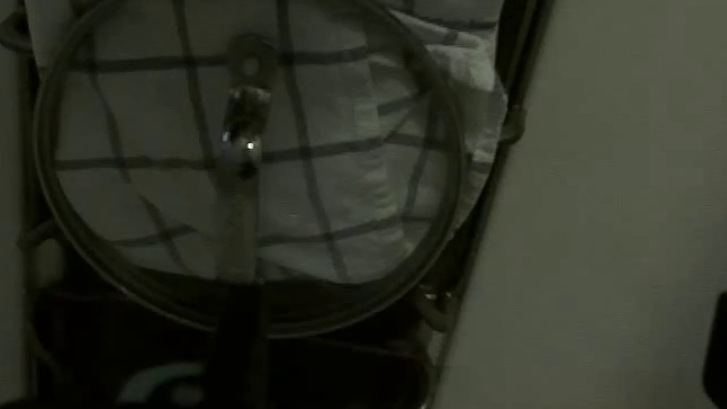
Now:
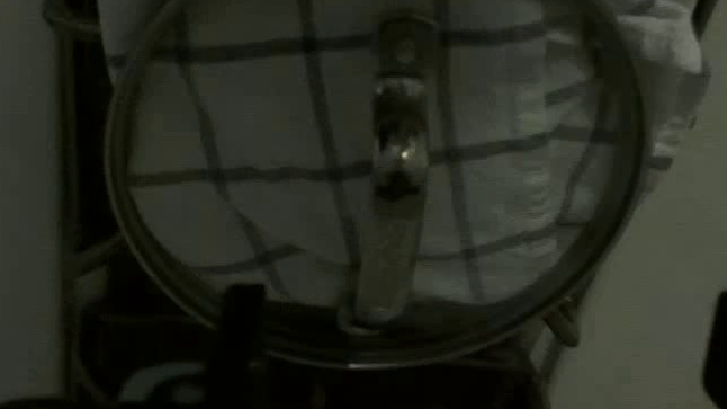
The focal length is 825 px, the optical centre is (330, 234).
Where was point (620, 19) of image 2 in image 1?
[430, 47]
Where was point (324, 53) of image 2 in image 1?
[200, 68]
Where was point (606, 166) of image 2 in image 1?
[441, 169]
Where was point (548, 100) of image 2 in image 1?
[380, 111]
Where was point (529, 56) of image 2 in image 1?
[359, 75]
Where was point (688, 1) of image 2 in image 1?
[486, 35]
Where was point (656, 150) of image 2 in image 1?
[477, 156]
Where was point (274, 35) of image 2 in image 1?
[160, 52]
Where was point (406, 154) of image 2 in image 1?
[251, 146]
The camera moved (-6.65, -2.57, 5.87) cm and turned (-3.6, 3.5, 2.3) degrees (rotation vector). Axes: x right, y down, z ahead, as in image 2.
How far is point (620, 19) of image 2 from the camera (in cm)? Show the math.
Same point in image 1: (430, 47)
Lens distortion: small
Corrected for the turn = (430, 47) rotated by (3.6, -3.5, -2.3) degrees = (372, -10)
Disparity in x = 372 - 620 = -248 px
Pixels from centre = 372 - 330 = 42 px
Depth = (focal length * move right - pixels from centre * move ahead) / disparity = (825 * (-6.65) - 42 * 5.87) / (-248) = (-5486.25 - 246.54) / (-248) = -5732.79 / (-248) = 23.1 cm
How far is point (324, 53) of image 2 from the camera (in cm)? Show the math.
Same point in image 1: (200, 68)
Lens distortion: small
Corrected for the turn = (200, 68) rotated by (3.6, -3.5, -2.3) degrees = (138, 18)
Disparity in x = 138 - 324 = -186 px
Pixels from centre = 138 - 330 = -192 px
Depth = (focal length * move right - pixels from centre * move ahead) / disparity = (825 * (-6.65) - (-192) * 5.87) / (-186) = (-5486.25 - (-1127.04)) / (-186) = -4359.21 / (-186) = 23.4 cm
